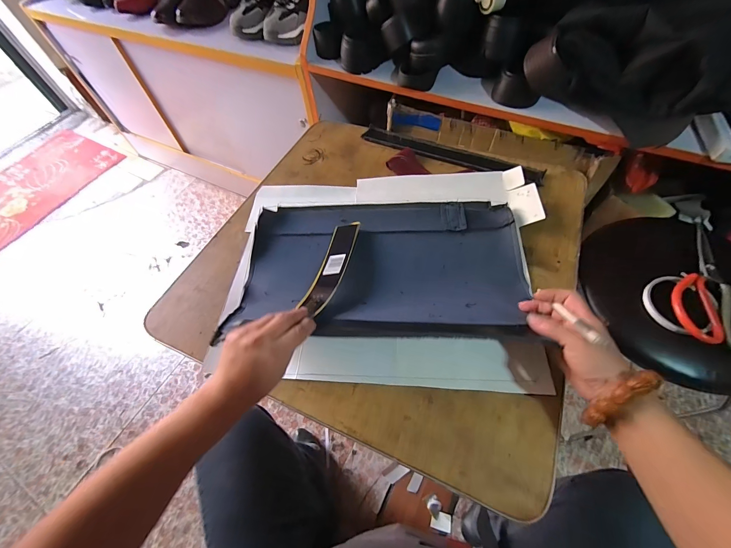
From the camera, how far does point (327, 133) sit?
736 millimetres

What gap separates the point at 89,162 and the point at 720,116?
2297 millimetres

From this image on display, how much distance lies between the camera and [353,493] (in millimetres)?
801

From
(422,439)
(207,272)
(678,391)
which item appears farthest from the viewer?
(678,391)

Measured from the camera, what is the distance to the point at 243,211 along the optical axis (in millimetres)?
607

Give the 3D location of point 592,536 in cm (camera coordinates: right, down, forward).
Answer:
(28.6, 33.0, 39.5)

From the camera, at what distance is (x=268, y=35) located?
0.760 m

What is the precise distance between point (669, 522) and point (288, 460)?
43.8 centimetres

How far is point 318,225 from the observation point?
0.556m

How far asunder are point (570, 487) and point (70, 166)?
2.305m

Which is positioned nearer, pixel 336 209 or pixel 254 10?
pixel 336 209

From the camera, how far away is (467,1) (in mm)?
561

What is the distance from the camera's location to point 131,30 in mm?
1020

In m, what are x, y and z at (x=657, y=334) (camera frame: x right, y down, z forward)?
(0.410, 0.084, 0.441)

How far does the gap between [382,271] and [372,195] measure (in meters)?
0.188

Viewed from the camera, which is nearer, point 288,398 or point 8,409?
point 288,398

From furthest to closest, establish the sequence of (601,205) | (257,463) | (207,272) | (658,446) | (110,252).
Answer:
1. (110,252)
2. (601,205)
3. (207,272)
4. (257,463)
5. (658,446)

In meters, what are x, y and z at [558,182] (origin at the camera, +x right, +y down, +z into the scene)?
(0.371, -0.175, 0.602)

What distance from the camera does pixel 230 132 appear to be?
50.13 inches

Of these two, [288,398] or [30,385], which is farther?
[30,385]

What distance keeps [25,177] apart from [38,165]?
83mm

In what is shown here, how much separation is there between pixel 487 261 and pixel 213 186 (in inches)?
54.35

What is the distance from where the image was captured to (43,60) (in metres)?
1.497
